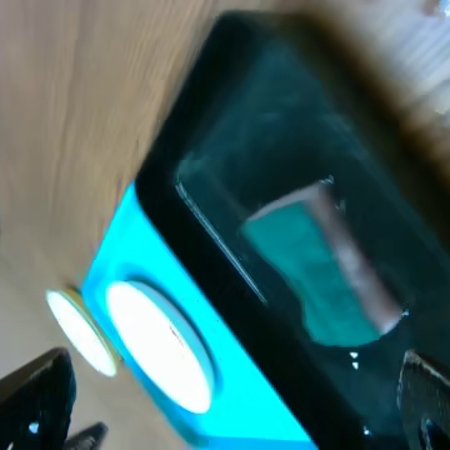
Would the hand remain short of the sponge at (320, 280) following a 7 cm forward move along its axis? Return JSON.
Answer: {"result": true}
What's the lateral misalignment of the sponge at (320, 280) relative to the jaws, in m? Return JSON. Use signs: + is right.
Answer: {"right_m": 0.06}
